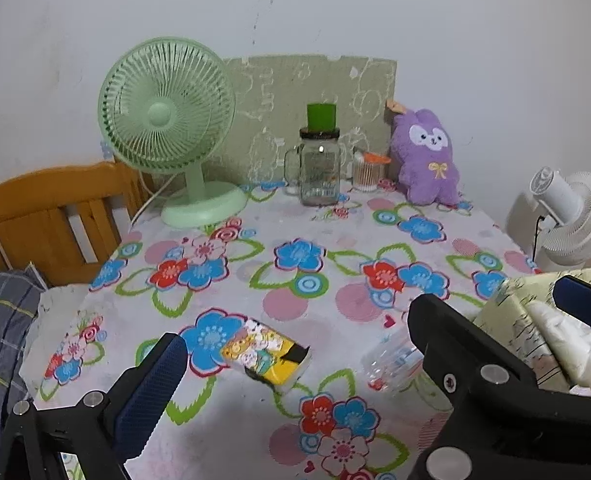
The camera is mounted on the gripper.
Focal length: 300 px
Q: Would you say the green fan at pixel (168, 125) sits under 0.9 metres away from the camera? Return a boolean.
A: True
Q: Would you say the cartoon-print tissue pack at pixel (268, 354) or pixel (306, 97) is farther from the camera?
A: Pixel (306, 97).
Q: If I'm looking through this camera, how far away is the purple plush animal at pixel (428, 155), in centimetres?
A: 53.2 centimetres.
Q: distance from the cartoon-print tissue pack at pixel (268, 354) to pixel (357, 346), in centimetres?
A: 9.4 centimetres.
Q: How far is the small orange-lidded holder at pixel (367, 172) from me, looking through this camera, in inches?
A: 23.1 inches.
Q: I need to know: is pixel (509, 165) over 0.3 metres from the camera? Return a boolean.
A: True
